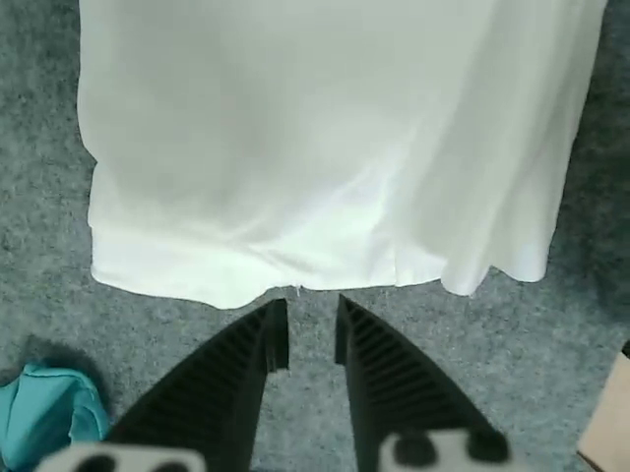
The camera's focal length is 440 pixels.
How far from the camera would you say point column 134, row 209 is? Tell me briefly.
Depth: 18.1 centimetres.
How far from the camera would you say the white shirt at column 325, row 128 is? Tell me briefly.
Depth: 17.2 centimetres.
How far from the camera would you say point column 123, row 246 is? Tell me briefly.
Depth: 18.6 centimetres.
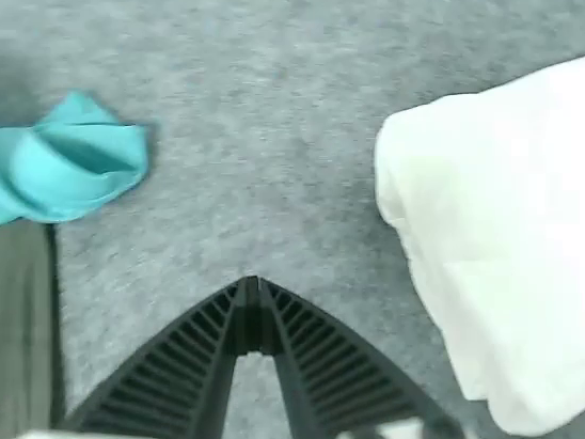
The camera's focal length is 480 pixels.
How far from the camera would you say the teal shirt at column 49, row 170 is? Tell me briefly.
Depth: 23.5 centimetres.
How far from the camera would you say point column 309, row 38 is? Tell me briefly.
Depth: 28.1 centimetres.
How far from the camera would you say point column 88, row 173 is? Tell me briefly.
Depth: 23.6 centimetres.
